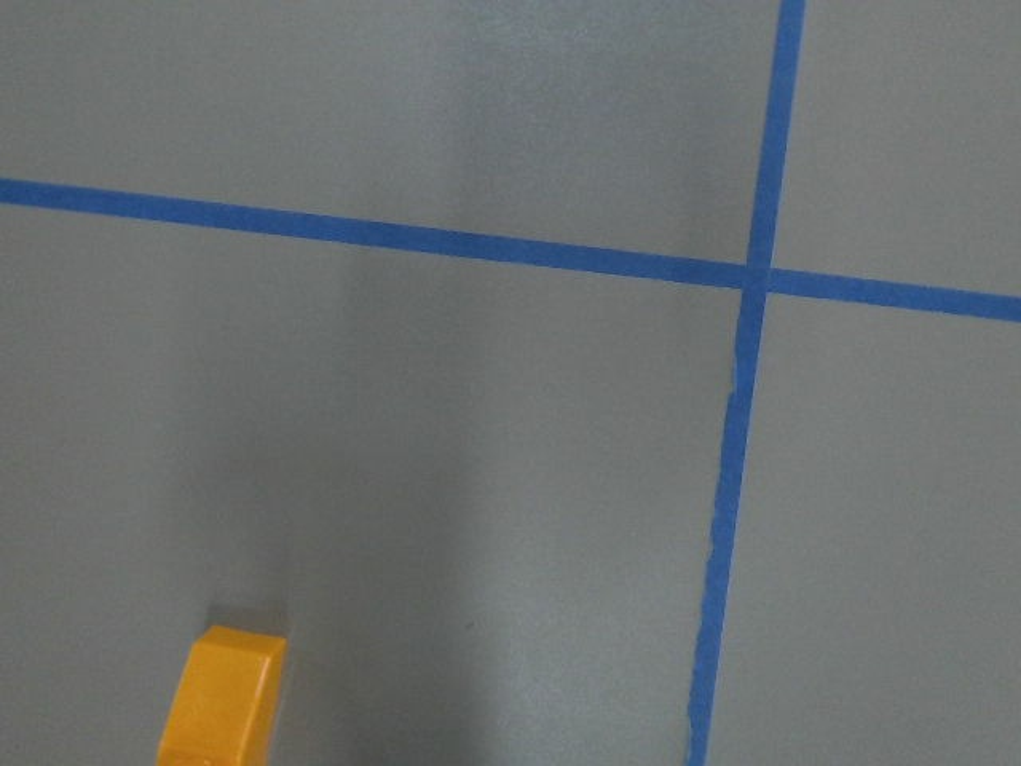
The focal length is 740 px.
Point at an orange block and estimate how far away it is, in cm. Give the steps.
Location: (228, 690)
Edges: (177, 693), (274, 711)
Size in the image = √((274 - 177)² + (711 - 693)²) = 99 px
Actual size ≈ 3.8 cm
Distance from the camera = focal length · actual size / size in the image = 740 · 3.8 / 99 = 28.4 cm
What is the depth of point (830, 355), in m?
0.296
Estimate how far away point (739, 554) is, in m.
0.298
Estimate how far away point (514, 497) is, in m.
0.298
